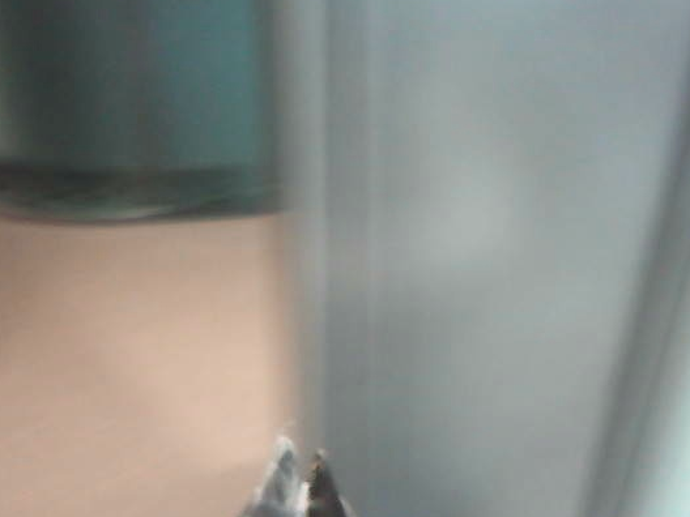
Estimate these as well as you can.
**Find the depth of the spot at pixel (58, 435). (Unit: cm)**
145.9 cm

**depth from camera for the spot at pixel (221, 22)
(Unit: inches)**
89.3 in

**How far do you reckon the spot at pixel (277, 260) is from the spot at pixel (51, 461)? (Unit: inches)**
43.3 in

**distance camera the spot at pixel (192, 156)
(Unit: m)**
2.519 m

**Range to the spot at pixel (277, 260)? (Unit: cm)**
230.1 cm

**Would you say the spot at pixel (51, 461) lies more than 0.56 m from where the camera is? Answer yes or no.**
yes

